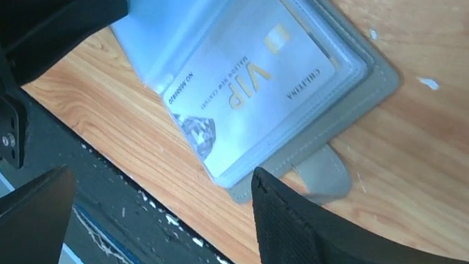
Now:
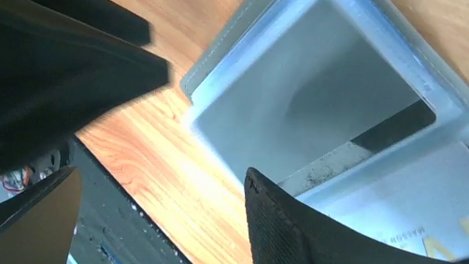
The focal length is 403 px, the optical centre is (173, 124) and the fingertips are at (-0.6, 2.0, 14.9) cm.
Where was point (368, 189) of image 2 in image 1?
[208, 38]
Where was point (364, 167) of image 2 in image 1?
[211, 25]
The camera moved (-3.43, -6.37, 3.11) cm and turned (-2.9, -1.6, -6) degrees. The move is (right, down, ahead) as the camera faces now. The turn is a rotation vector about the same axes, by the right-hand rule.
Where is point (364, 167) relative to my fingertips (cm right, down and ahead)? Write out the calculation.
In image 1: (211, 25)
Lens distortion: small
Corrected for the turn = (211, 25) rotated by (2.9, 1.6, 6) degrees = (234, 8)
Shift in y = 8 - 167 = -159 px
Pixels from centre = 8 - 124 = -116 px
Depth = (focal length * move down - pixels from centre * move ahead) / shift = (403 * (-6.37) - (-116) * 3.11) / (-159) = (-2567.11 - (-360.76)) / (-159) = -2206.35 / (-159) = 13.9 cm
Right of the camera = (x - centre x) * depth / focal length = (364 - 173) * 13.9 / 403 = 6.6 cm
Down from the camera = (y - centre y) * depth / focal length = (167 - 124) * 13.9 / 403 = 1.5 cm
Offset = (right, down, depth) - fingertips = (6.6, 1.5, 13.9) - (-0.6, 2.0, 14.9) = (7.2, -0.5, -1.0) cm
Is that point where the fingertips would close? no
